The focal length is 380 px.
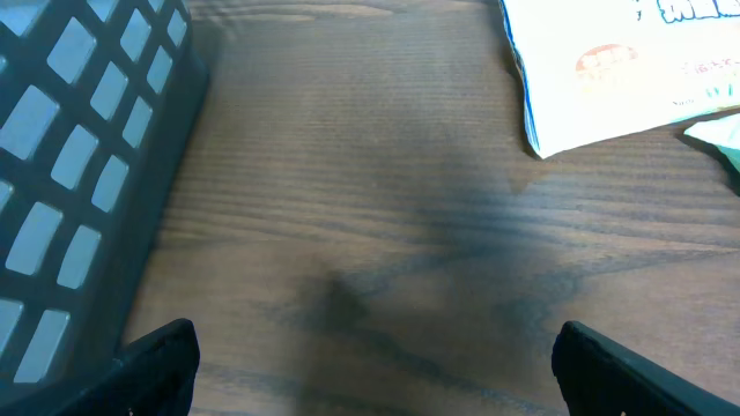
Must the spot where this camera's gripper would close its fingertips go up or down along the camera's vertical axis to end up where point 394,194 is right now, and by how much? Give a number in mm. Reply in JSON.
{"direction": "up", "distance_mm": 42}

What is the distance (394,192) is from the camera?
0.208m

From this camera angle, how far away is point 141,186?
0.195 meters

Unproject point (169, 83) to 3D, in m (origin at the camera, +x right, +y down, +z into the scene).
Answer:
(-0.114, -0.070, 0.209)

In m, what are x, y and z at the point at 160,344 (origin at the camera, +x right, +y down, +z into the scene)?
(-0.049, 0.031, 0.085)

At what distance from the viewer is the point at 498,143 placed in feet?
0.696

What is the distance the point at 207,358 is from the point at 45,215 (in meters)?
0.094

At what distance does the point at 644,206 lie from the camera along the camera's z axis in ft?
0.609

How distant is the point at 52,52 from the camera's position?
137mm

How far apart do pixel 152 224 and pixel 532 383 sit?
0.210 metres

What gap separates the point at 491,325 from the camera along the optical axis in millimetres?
172

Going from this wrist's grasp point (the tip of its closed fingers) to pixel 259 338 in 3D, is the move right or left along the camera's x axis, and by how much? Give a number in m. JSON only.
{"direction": "left", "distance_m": 0.055}

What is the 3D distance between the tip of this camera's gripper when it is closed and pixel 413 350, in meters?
0.086

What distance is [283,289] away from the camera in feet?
0.635

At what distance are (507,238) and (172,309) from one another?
178 mm

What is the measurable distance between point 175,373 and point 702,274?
8.38 inches

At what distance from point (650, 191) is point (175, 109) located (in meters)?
0.263

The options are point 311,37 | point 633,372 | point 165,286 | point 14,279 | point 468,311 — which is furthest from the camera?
point 311,37

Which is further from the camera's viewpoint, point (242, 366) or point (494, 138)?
point (494, 138)

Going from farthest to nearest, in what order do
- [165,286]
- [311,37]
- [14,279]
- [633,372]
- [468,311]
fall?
[311,37] > [165,286] > [468,311] > [14,279] > [633,372]

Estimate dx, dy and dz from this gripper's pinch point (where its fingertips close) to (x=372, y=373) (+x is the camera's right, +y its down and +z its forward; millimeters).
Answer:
(1, 42, 75)

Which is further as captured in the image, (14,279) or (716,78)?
(716,78)

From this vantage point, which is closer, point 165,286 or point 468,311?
point 468,311

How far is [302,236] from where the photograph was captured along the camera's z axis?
205mm

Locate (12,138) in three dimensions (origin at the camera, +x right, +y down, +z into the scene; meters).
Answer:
(-0.121, -0.024, 0.125)

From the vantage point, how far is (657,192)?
188 mm

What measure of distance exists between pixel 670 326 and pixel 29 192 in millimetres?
260
